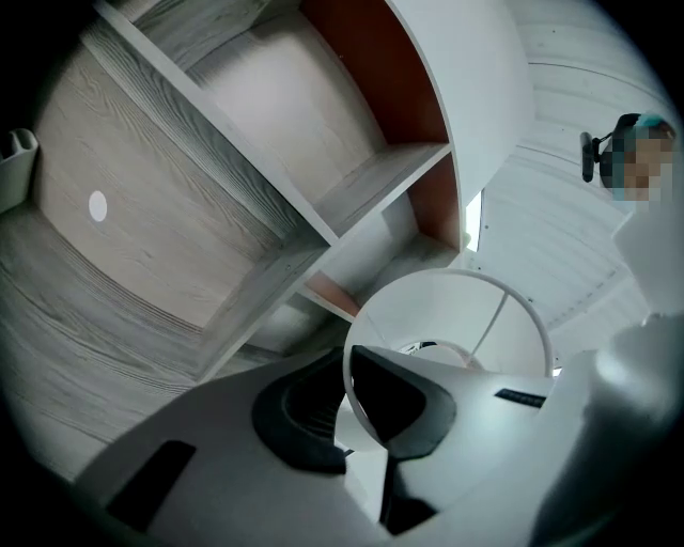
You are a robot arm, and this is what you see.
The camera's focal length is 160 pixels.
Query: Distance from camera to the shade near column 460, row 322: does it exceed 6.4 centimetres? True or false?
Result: true
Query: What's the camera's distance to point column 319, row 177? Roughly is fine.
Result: 25 centimetres
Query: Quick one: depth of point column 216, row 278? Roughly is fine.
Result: 25 centimetres
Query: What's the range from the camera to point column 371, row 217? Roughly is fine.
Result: 17 centimetres
